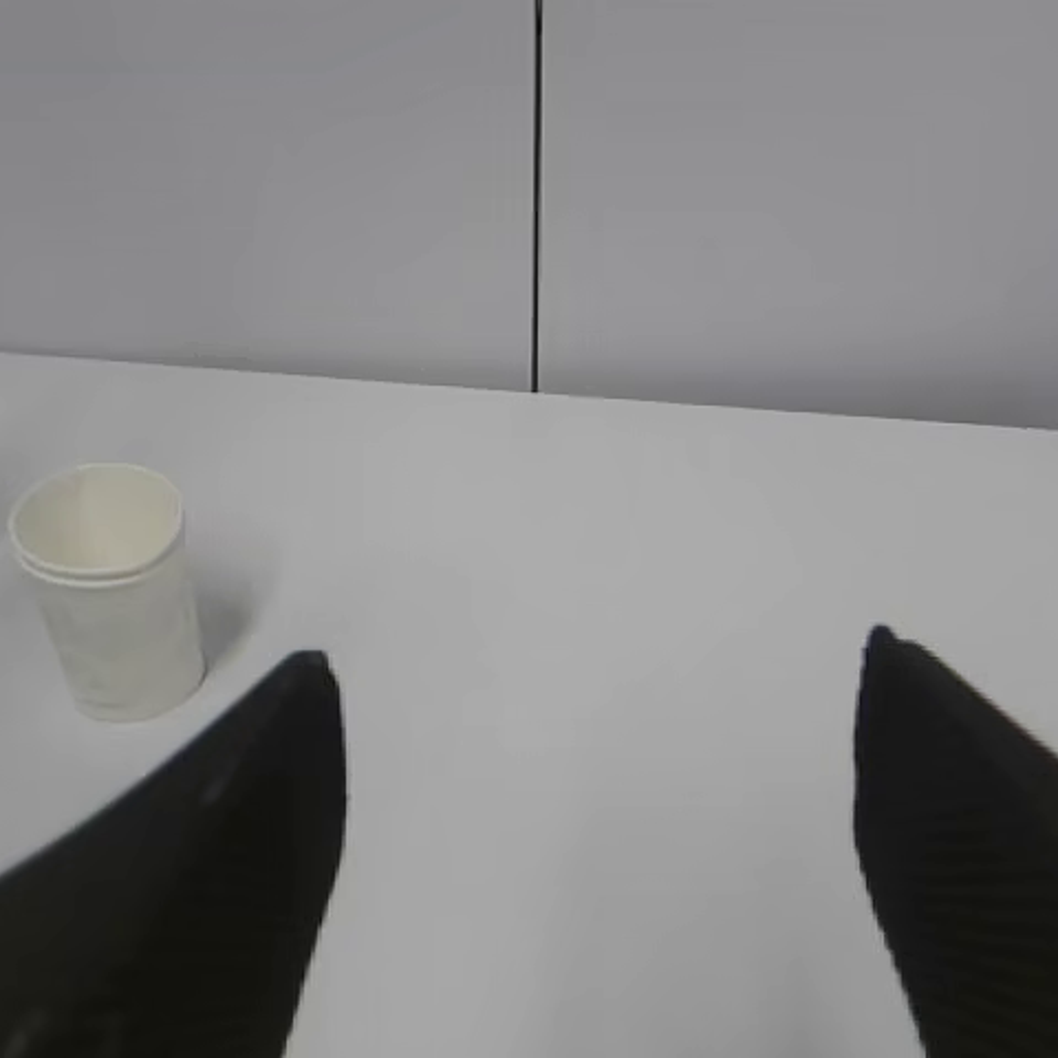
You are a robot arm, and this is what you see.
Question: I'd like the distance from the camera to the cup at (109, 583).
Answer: 41.3 cm

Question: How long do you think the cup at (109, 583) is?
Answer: 10.7 cm

